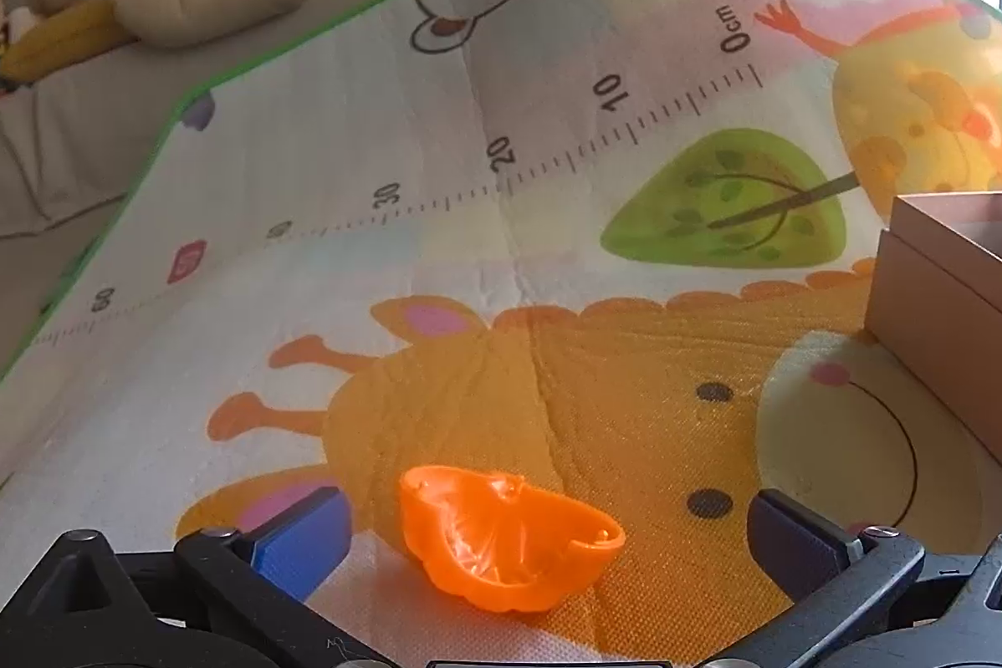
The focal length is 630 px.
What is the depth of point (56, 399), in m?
0.379
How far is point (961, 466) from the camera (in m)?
0.193
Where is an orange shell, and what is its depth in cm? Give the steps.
Pixel: (512, 539)
Endpoints: (397, 499), (596, 582)
Apparent size = sqrt((596 - 397)^2 + (582 - 499)^2) = 216 px
True size ≈ 5.7 cm
Distance from the camera = focal length * true size / apparent size = 630 * 5.7 / 216 = 16.6 cm
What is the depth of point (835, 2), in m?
0.390
